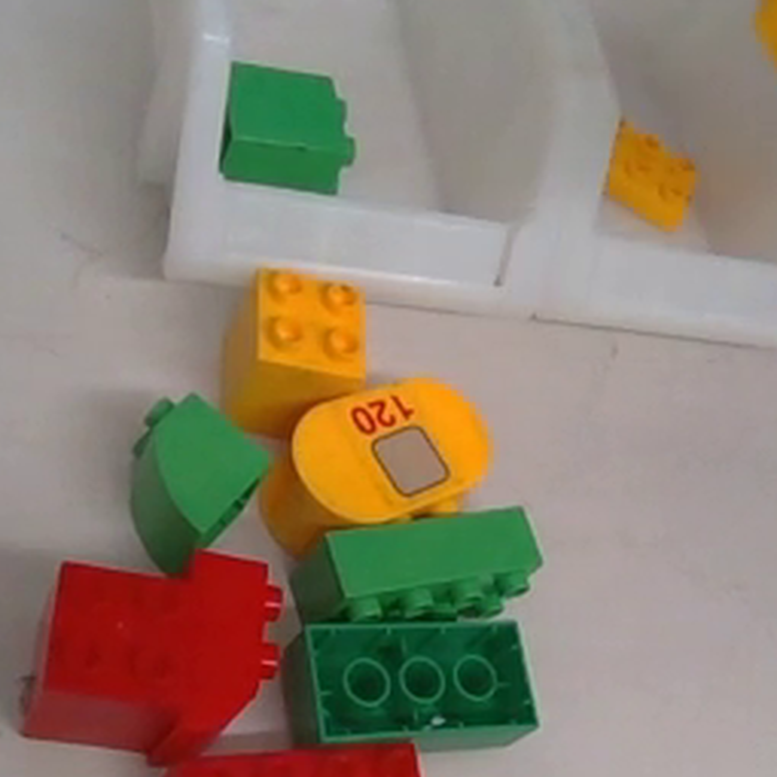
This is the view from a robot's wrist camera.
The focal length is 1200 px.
Answer false or true: the yellow brick at pixel column 297, row 342 is to the left of the green brick at pixel column 446, row 687.
true
Would nudging the green brick at pixel column 446, row 687 rightward in the camera's view give it more room from the yellow brick at pixel column 297, row 342?
yes
